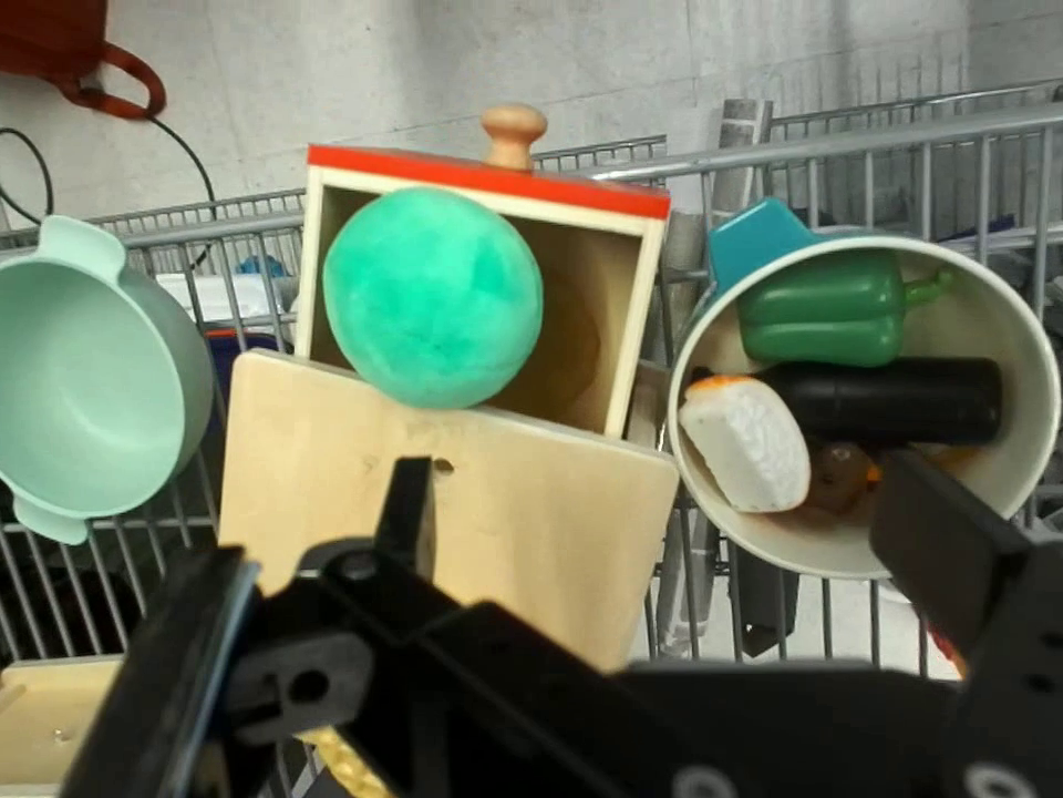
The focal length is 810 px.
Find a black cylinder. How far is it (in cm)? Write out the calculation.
Pixel: (925, 400)
Edge pixels: (879, 367), (879, 443)
Size in pixels = 443 − 367 = 76 px
Actual size ≈ 2.9 cm
Distance from the camera = focal length × actual size / size in pixels = 810 × 2.9 / 76 = 30.9 cm
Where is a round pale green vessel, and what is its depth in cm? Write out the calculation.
Pixel: (432, 284)
Edge pixels: (338, 235), (525, 359)
Size in pixels = √((525 − 338)² + (359 − 235)²) = 224 px
Actual size ≈ 6.4 cm
Distance from the camera = focal length × actual size / size in pixels = 810 × 6.4 / 224 = 23.1 cm
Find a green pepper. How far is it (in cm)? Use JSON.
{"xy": [821, 314], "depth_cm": 29.3}
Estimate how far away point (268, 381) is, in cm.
26.9
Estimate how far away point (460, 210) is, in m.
0.228
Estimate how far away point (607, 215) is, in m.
0.244
